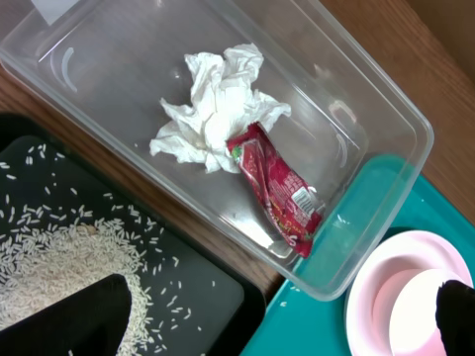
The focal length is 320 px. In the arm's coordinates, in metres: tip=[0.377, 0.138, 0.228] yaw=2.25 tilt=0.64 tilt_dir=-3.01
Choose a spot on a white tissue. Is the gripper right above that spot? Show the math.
White tissue: at (228, 107)
Where the gripper would land: (196, 231)
Gap right in the image ≈ 0.017 m
Gap up in the image ≈ 0.110 m
Image right, in the arm's axes = (cos(yaw), sin(yaw)) = (cos(2.25), sin(2.25)) = (-0.628, 0.778)
Image up, in the arm's axes = (-sin(yaw), cos(yaw)) = (-0.778, -0.628)
Move = gap right × image right + gap up × image up = 0.017 × (-0.628, 0.778) + 0.110 × (-0.778, -0.628) = (-0.096, -0.056) m
Goal = tip + move = (0.377, 0.138) + (-0.096, -0.056) = (0.281, 0.082) m
Distance to move = √((-0.096)² + (-0.056)²) = 0.111 m
Lined up (within 0.02 m)? 0.111 ≥ 0.02, so no
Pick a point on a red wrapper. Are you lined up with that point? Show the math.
Red wrapper: at (287, 199)
Where the gripper would land: (196, 231)
Gap right in the image ≈ 0.083 m
Gap up in the image ≈ 0.032 m
Image right, in the arm's axes = (cos(yaw), sin(yaw)) = (cos(2.25), sin(2.25)) = (-0.628, 0.778)
Image up, in the arm's axes = (-sin(yaw), cos(yaw)) = (-0.778, -0.628)
Move = gap right × image right + gap up × image up = 0.083 × (-0.628, 0.778) + 0.032 × (-0.778, -0.628) = (-0.077, 0.044) m
Goal = tip + move = (0.377, 0.138) + (-0.077, 0.044) = (0.300, 0.182) m
Distance to move = √((-0.077)² + 0.044²) = 0.089 m
Lined up (within 0.02 m)? 0.089 ≥ 0.02, so no
